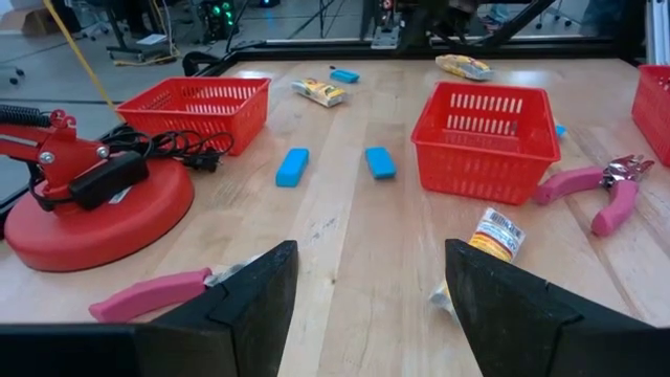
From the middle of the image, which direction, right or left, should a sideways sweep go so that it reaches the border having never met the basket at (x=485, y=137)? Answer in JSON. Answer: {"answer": "left"}
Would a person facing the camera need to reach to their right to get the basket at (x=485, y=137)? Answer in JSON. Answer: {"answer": "no"}
